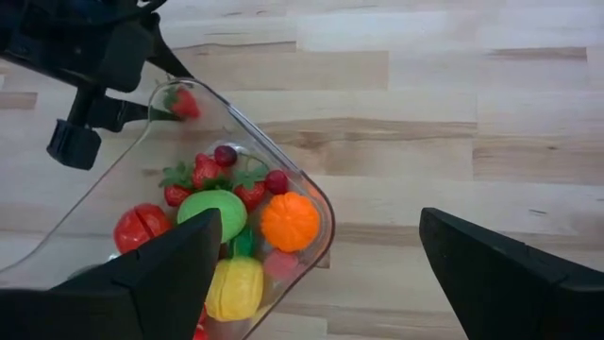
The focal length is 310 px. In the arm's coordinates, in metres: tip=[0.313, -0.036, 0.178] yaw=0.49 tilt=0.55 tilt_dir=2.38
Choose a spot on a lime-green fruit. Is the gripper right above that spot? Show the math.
Lime-green fruit: pixel (229, 210)
Where the gripper would land: (350, 219)
Error right in the picture: about -0.100 m
Error up in the picture: about 0.007 m
Picture right, in the arm's axes = (cos(yaw), sin(yaw)) = (cos(0.49), sin(0.49)) = (0.882, 0.471)
Picture up, in the arm's axes = (-sin(yaw), cos(yaw)) = (-0.471, 0.882)
Move = error right * picture right + error up * picture up = -0.100 * (0.882, 0.471) + 0.007 * (-0.471, 0.882) = (-0.091, -0.041) m
New position = tip + move = (0.313, -0.036) + (-0.091, -0.041) = (0.222, -0.077) m
Distance to move = sqrt((-0.091)^2 + (-0.041)^2) = 0.100 m
Lined up (within 0.02 m)? 0.100 >= 0.02, so no
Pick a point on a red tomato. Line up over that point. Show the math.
Red tomato: pixel (140, 227)
Where the gripper would land: (350, 219)
Error right in the picture: about -0.188 m
Error up in the picture: about -0.008 m
Picture right, in the arm's axes = (cos(yaw), sin(yaw)) = (cos(0.49), sin(0.49)) = (0.882, 0.471)
Picture up, in the arm's axes = (-sin(yaw), cos(yaw)) = (-0.471, 0.882)
Move = error right * picture right + error up * picture up = -0.188 * (0.882, 0.471) + (-0.008) * (-0.471, 0.882) = (-0.162, -0.096) m
New position = tip + move = (0.313, -0.036) + (-0.162, -0.096) = (0.151, -0.132) m
Distance to move = sqrt((-0.162)^2 + (-0.096)^2) = 0.188 m
Lined up before the move (within 0.02 m)? 0.188 >= 0.02, so no
